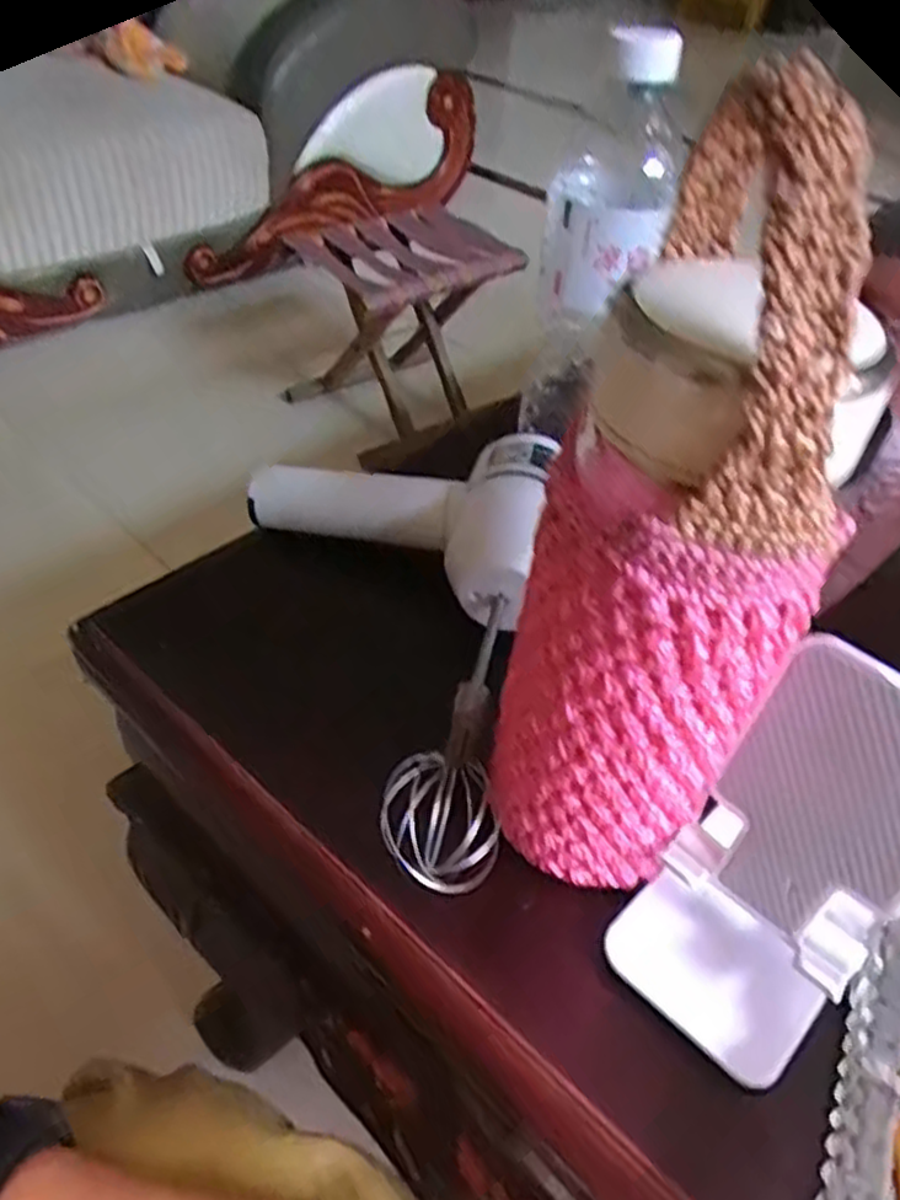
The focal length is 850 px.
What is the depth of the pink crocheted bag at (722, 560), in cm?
24.3
